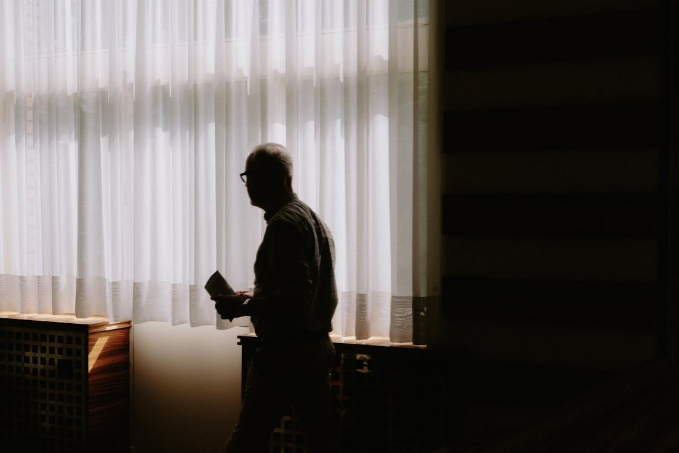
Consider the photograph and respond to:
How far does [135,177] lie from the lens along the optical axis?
2.87m

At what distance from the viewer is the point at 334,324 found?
257 centimetres

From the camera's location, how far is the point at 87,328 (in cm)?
277

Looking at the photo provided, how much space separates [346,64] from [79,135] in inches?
54.9

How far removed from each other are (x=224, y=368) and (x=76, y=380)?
68 cm

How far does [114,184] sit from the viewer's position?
293 centimetres

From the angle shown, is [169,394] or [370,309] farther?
[169,394]

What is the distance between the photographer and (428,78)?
2.38 metres

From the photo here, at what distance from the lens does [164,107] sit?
9.39 feet

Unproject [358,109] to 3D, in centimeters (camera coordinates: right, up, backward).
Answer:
(8, 48, -249)

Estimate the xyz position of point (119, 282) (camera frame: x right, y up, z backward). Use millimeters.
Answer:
(-1055, -268, -2908)

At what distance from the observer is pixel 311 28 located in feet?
8.59

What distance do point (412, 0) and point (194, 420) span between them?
7.02 ft

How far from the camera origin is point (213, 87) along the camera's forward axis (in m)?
2.77

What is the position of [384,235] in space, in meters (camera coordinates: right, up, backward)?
(0.19, -0.04, -2.48)

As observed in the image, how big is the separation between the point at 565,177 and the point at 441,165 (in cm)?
46

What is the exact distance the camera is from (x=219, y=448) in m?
2.86

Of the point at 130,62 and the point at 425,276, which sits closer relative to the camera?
the point at 425,276

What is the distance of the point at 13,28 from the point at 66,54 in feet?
1.22

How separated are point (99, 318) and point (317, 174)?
4.35 feet

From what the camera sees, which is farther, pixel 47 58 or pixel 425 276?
pixel 47 58
